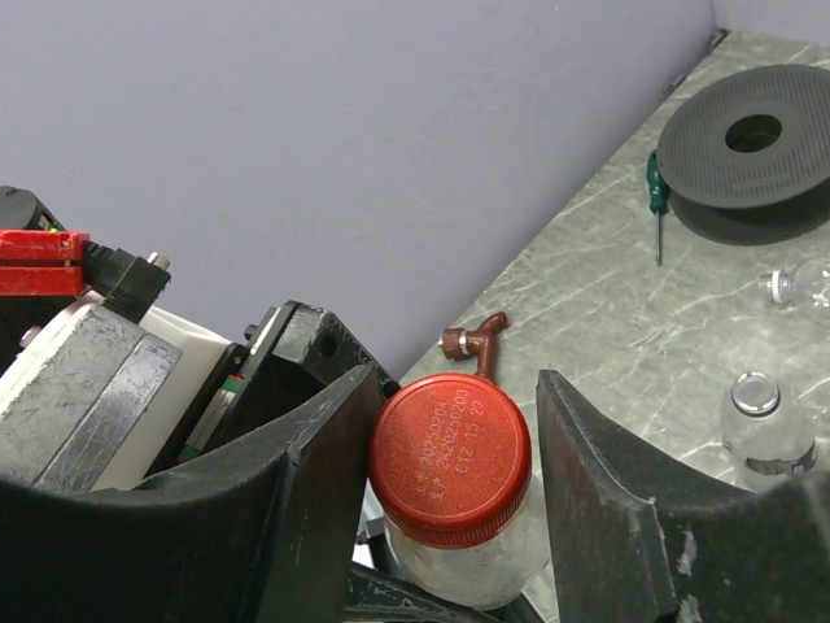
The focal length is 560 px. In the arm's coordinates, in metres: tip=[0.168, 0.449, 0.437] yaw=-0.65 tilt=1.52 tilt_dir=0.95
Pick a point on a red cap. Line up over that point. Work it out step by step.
Red cap: at (449, 467)
Spot straight below the gripper: (734, 609)
Offset right in the image ≈ 0.003 m
Offset up in the image ≈ -0.027 m, ignoring height (the point only appears above the landing spot because of the viewpoint)
Image right, in the arm's axes = (cos(yaw), sin(yaw)) = (cos(-0.65), sin(-0.65)) = (0.796, -0.605)
Image up, in the arm's axes = (-sin(yaw), cos(yaw)) = (0.605, 0.796)
Move = offset right × image right + offset up × image up = 0.003 × (0.796, -0.605) + (-0.027) × (0.605, 0.796) = (-0.014, -0.023) m
Target = tip + move = (0.168, 0.449) + (-0.014, -0.023) = (0.154, 0.426) m
Distance to move = √((-0.014)² + (-0.023)²) = 0.027 m
Lined up already (within 0.02 m)? 0.027 ≥ 0.02, so no
